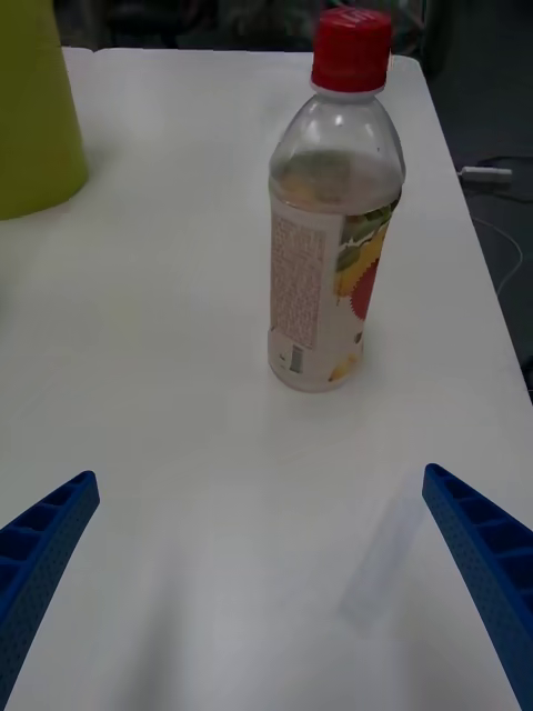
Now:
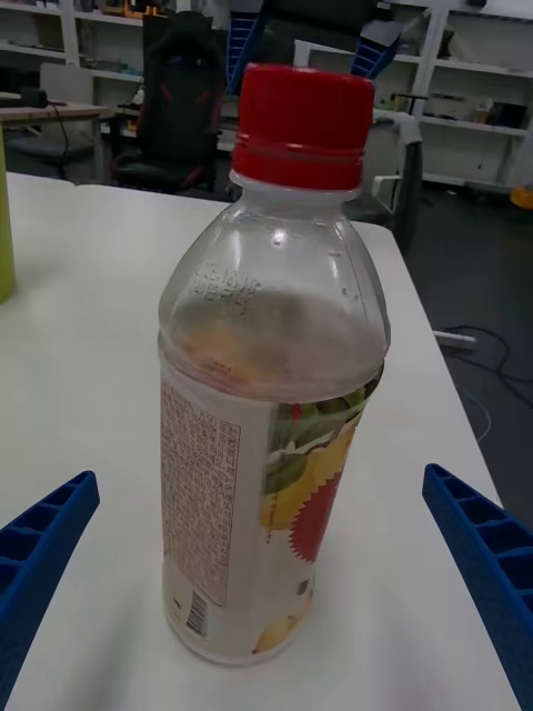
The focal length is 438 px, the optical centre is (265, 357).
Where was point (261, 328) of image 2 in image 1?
[334, 174]
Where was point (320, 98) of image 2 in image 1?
[361, 40]
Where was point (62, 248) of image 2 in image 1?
[111, 127]
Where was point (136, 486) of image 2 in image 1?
[234, 305]
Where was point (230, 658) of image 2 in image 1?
[316, 385]
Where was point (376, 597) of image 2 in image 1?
[404, 354]
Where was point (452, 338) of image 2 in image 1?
[485, 172]
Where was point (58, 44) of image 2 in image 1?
out of view
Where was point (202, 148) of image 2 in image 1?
out of view
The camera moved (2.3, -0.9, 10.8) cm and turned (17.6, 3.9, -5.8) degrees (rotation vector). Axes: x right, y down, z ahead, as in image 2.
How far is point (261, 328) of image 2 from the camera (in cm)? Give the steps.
Same point in image 1: (334, 174)
Lens distortion: small
Without the rotation = (334, 174) rotated by (-17.6, -3.9, 5.8) degrees = (310, 324)
Disparity in x = 310 − 261 = 49 px
Pixels from centre = 310 − 265 = 45 px
Depth = (focal length × move right − pixels from centre × move ahead) / disparity = (438 × 2.3 − 45 × 10.8) / 49 = (1007.4 − 486) / 49 = 521.4 / 49 = 10.6 cm
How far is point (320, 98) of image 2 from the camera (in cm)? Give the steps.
Same point in image 1: (361, 40)
Lens distortion: small
Without the rotation = (361, 40) rotated by (-17.6, -3.9, 5.8) degrees = (339, 222)
Disparity in y = 222 − 98 = 124 px
Pixels from centre = 222 − 357 = -135 px
Depth = (focal length × move down − pixels from centre × move ahead) / disparity = (438 × (-0.9) − (-135) × 10.8) / 124 = (-394.2 − (-1458)) / 124 = 1063.8 / 124 = 8.6 cm
